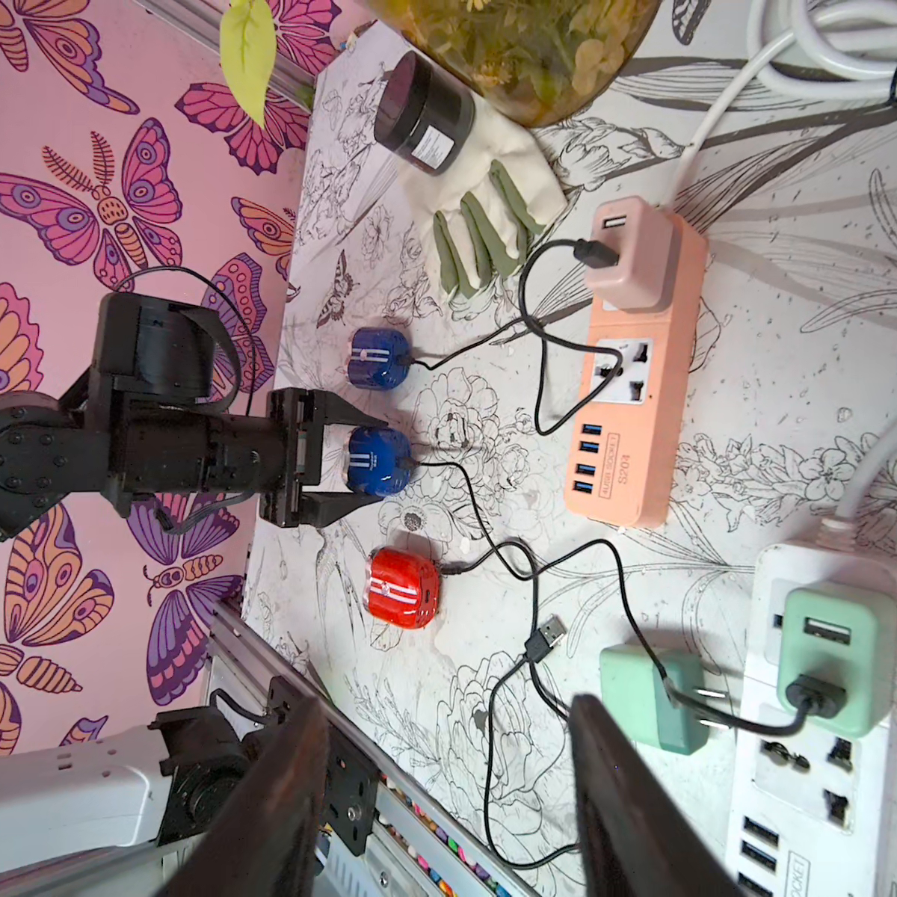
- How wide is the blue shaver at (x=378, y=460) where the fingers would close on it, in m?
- I'd say 0.061 m.
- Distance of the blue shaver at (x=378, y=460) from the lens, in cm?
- The blue shaver at (x=378, y=460) sits about 43.0 cm away.
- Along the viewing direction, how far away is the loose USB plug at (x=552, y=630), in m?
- 0.325 m from the camera.
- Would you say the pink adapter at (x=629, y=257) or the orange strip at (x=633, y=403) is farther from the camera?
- It's the orange strip.
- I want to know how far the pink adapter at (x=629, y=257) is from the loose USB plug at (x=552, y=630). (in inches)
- 8.4 in
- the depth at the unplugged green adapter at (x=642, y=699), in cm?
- Roughly 25.4 cm from the viewpoint.
